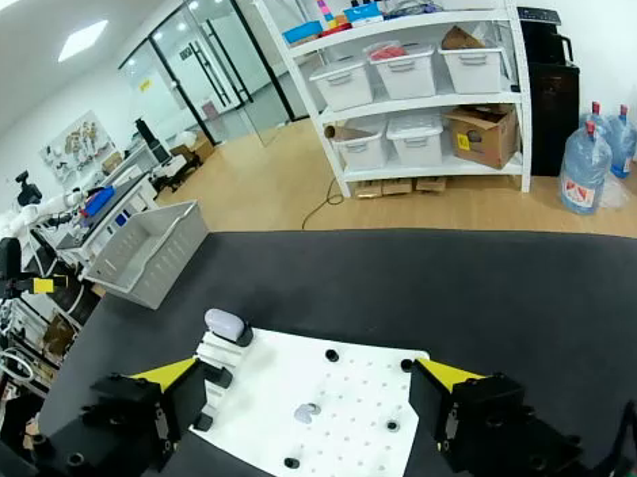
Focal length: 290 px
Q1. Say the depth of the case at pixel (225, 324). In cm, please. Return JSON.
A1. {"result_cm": 30.7}

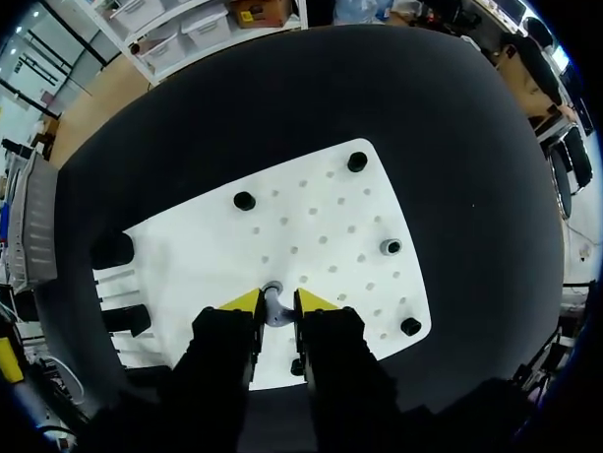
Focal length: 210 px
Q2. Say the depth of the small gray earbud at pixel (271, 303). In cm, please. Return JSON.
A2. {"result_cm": 10.1}

